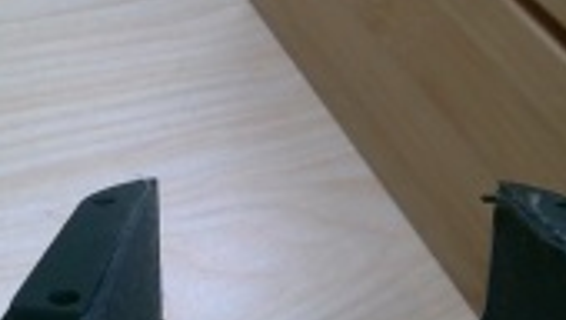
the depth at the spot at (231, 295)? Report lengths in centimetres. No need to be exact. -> 18 centimetres
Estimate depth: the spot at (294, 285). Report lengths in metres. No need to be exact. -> 0.19 metres
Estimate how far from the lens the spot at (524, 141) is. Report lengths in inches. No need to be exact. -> 7 inches
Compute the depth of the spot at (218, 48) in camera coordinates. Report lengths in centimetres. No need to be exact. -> 25 centimetres
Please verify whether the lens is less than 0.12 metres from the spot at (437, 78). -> no
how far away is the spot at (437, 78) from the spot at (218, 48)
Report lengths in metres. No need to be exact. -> 0.09 metres
